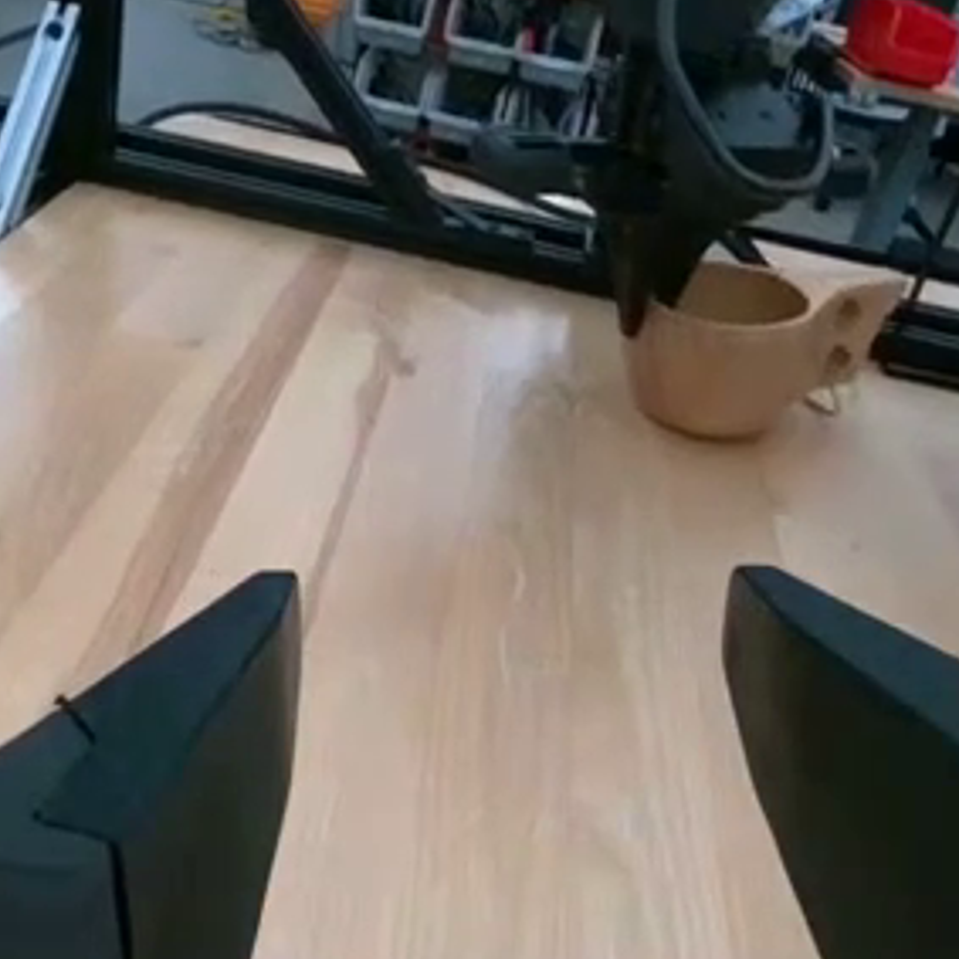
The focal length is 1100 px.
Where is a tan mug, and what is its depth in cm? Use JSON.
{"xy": [764, 337], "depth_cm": 53.3}
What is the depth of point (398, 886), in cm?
30.2
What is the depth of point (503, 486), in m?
0.484
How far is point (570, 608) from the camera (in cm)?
42.0
